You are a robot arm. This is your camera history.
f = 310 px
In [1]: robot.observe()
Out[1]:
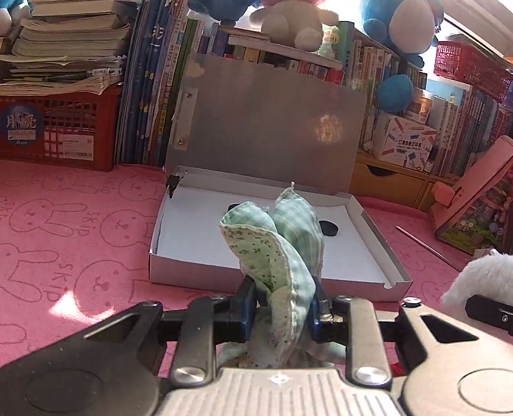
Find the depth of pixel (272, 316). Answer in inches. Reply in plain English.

From where the picture was taken, pixel (272, 316) is about 4.4 in away.

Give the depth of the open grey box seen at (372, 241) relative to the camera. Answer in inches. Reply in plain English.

The open grey box seen at (372, 241) has a depth from the camera of 16.9 in.

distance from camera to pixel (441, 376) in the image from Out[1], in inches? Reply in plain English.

Measured from the camera, pixel (441, 376) in the image from Out[1] is 2.0 in away.

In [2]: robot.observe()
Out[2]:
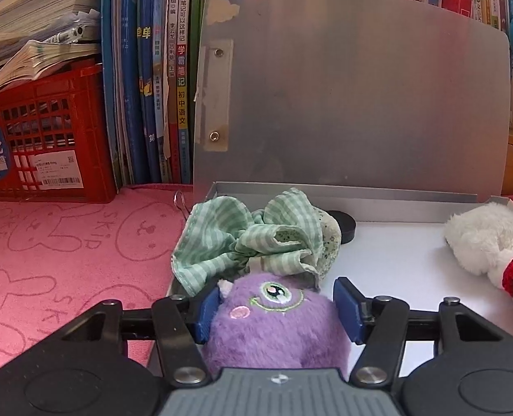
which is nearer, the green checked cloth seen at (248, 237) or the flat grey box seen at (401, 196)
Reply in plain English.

Looking at the green checked cloth seen at (248, 237) and the flat grey box seen at (401, 196), what sits nearer the lens is the green checked cloth.

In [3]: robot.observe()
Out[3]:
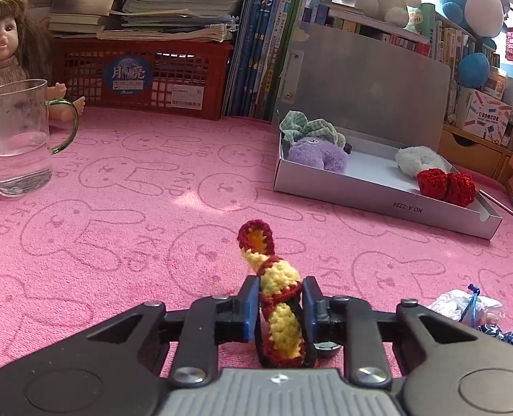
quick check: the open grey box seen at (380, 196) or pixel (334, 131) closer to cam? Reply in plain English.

In the comparison between the open grey box seen at (380, 196) and pixel (334, 131), the closer to the camera is the open grey box seen at (380, 196).

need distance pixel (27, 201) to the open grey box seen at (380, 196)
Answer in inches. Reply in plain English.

The straight-line distance between pixel (27, 201) and the open grey box seen at (380, 196) is 14.1 in.

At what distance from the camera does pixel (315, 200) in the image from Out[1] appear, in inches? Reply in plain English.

From the look of it, pixel (315, 200) in the image from Out[1] is 20.3 in from the camera.

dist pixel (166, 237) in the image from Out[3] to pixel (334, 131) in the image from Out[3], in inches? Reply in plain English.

The distance separating pixel (166, 237) in the image from Out[3] and pixel (334, 131) in the image from Out[3] is roughly 12.4 in.

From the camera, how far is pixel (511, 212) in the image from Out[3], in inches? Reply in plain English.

The camera is separated from pixel (511, 212) in the image from Out[3] by 16.6 in.

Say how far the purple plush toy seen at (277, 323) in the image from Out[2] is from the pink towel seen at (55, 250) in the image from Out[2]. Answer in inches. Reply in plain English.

The actual distance between the purple plush toy seen at (277, 323) in the image from Out[2] and the pink towel seen at (55, 250) in the image from Out[2] is close to 8.5 in.

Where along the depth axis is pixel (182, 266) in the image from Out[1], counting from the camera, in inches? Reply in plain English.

In camera coordinates, pixel (182, 266) in the image from Out[1] has a depth of 11.0 in.

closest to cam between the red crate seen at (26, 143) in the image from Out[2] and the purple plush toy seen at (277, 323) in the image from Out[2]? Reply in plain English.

Comparing the red crate seen at (26, 143) in the image from Out[2] with the purple plush toy seen at (277, 323) in the image from Out[2], the nearer to the camera is the purple plush toy.

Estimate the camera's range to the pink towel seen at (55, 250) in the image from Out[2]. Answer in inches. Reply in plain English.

The distance from the camera to the pink towel seen at (55, 250) in the image from Out[2] is 8.8 in.

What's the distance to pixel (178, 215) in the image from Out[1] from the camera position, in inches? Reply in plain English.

The z-distance from the camera to pixel (178, 215) in the image from Out[1] is 15.5 in.

